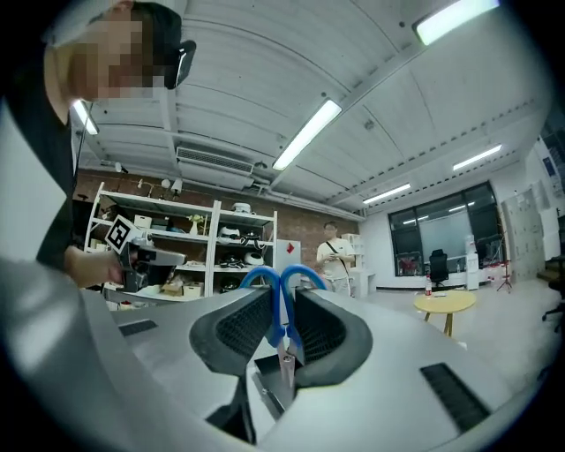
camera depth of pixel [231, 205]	2.8 m
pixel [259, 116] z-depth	1.5 m
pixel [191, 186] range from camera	2.4 m
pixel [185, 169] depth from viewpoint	2.0 m
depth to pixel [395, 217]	3.8 m
